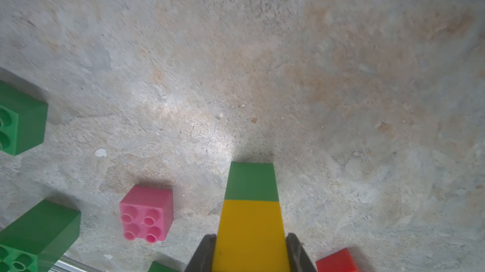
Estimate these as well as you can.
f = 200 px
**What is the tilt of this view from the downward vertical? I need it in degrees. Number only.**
26

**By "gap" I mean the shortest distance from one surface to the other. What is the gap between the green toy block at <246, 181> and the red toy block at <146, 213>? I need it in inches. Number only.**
2.0

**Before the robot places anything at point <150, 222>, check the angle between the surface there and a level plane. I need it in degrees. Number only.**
7

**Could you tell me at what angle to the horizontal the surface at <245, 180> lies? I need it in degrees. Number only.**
87

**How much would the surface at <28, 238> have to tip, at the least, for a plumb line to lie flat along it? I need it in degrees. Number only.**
7

